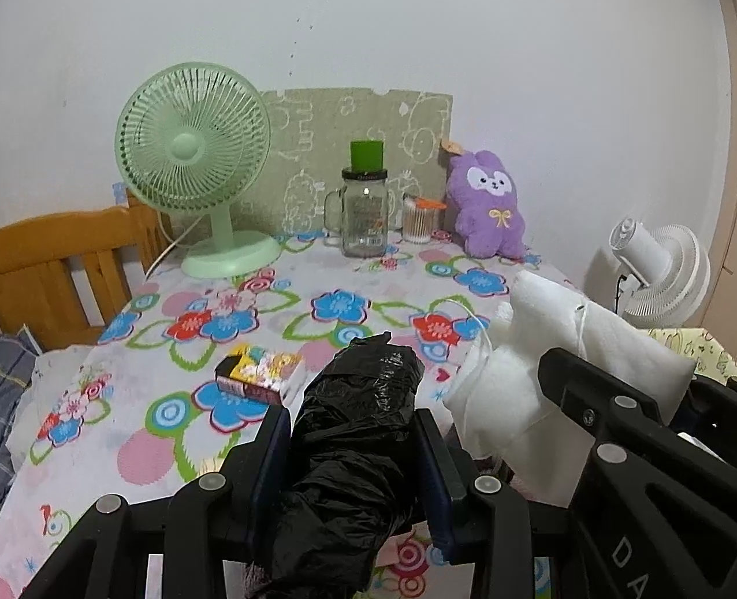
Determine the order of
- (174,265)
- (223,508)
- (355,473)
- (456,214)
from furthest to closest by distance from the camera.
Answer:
(456,214) > (174,265) > (355,473) > (223,508)

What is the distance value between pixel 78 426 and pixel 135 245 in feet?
1.633

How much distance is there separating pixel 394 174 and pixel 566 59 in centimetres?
49.7

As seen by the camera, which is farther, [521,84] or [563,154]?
[563,154]

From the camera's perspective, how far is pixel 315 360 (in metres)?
0.350

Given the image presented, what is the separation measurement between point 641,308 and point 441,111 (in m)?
0.623

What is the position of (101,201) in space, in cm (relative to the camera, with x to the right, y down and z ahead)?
(-55.0, -21.7, 56.8)

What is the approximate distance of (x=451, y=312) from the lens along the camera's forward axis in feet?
1.430

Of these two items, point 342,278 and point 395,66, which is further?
point 395,66

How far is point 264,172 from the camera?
62.2 cm

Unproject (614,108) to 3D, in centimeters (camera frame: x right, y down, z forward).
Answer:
(59.9, -47.1, 61.4)

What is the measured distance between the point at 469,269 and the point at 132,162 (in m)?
0.523

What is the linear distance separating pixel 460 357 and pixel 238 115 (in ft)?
1.269

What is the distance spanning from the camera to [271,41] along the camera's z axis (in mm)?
498

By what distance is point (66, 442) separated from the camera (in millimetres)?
221

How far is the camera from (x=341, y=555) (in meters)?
0.061

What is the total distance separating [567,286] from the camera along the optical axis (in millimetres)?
519

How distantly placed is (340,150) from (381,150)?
0.136 meters

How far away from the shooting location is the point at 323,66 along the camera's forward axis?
1.770ft

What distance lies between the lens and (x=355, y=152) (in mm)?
513

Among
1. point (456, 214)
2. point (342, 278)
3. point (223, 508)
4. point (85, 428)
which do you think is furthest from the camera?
point (456, 214)

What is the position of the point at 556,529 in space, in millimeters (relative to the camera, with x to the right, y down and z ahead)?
(42, 49, 57)

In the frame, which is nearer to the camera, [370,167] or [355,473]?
[355,473]
